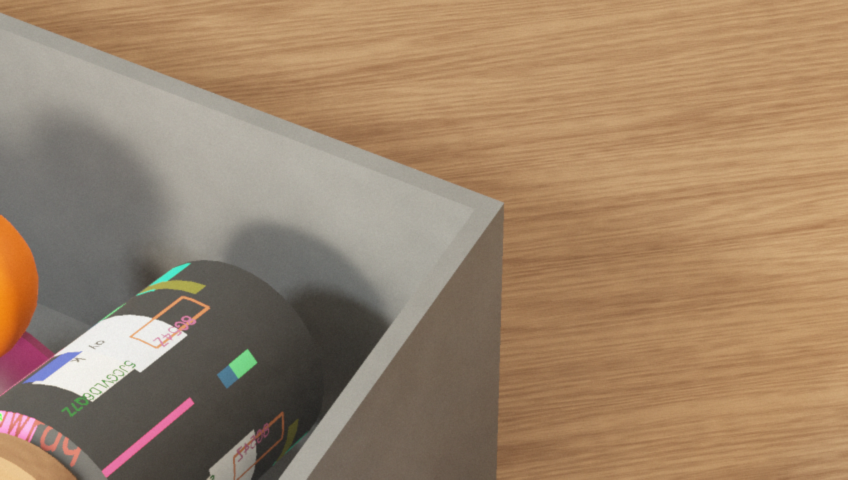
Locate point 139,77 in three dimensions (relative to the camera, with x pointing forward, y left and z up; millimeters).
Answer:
(721, 106, 60)

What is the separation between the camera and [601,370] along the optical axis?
2.761ft

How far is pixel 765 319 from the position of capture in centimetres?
86.1

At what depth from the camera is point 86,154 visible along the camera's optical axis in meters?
0.769

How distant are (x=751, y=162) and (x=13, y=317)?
0.395 m

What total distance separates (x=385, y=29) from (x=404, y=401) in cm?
38.1

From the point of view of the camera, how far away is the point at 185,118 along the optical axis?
721 millimetres

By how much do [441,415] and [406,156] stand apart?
0.260m

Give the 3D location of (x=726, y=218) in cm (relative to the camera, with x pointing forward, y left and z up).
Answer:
(90.3, -14.1, 1.0)

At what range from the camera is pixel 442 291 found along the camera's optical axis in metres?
0.648

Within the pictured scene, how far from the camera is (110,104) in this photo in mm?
739

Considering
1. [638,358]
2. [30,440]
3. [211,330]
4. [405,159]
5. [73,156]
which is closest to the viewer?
[30,440]

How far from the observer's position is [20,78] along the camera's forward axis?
757 millimetres

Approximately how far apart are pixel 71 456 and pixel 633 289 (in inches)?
13.40

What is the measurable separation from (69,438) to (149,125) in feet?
0.546

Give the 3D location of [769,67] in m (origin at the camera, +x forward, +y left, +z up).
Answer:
(0.974, -0.174, 0.087)

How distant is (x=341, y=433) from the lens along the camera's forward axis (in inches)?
23.96

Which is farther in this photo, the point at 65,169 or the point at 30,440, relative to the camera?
the point at 65,169

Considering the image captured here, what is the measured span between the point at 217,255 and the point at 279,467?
97mm

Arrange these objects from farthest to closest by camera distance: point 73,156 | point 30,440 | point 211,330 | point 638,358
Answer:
1. point 638,358
2. point 73,156
3. point 211,330
4. point 30,440

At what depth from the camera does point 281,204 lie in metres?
0.727

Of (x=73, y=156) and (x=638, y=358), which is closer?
(x=73, y=156)

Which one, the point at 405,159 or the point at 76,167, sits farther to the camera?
the point at 405,159
